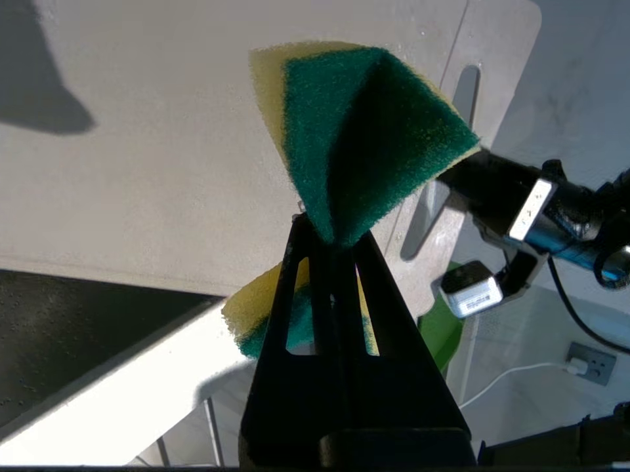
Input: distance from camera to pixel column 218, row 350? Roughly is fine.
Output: 40 cm
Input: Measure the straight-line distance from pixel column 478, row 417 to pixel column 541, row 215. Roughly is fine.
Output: 116 cm
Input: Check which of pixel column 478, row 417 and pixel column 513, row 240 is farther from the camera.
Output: pixel column 478, row 417
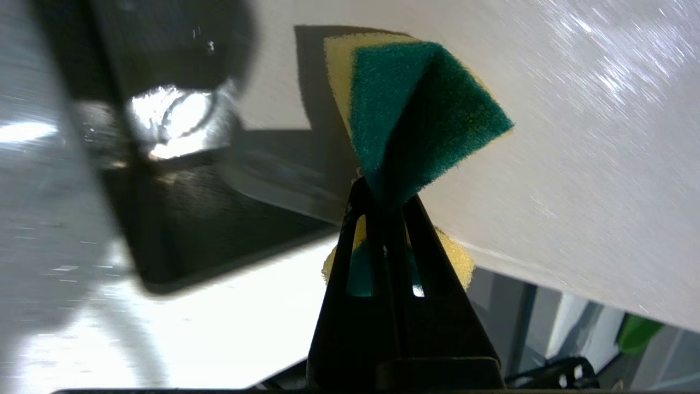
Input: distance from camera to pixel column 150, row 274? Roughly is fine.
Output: 19 cm
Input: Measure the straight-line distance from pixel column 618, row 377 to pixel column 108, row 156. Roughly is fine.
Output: 114 cm
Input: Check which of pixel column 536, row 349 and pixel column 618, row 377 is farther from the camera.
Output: pixel column 618, row 377
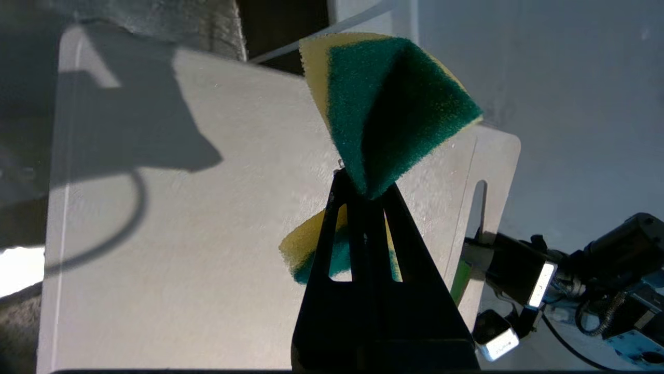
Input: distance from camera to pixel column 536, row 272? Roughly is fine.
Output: 32 cm
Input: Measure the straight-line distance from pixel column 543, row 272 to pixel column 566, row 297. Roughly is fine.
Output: 7 cm
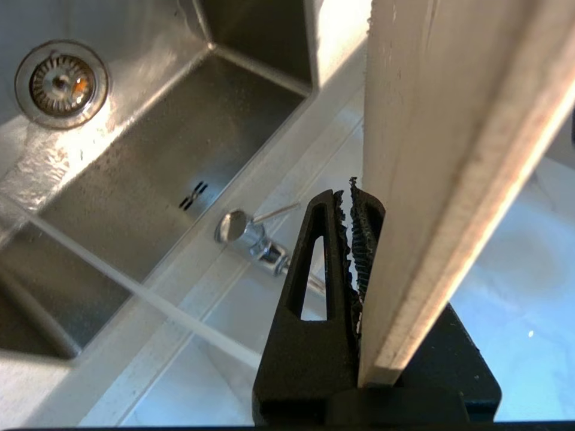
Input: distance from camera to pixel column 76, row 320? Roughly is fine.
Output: 50 cm
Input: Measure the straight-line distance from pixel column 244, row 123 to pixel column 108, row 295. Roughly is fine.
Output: 31 cm
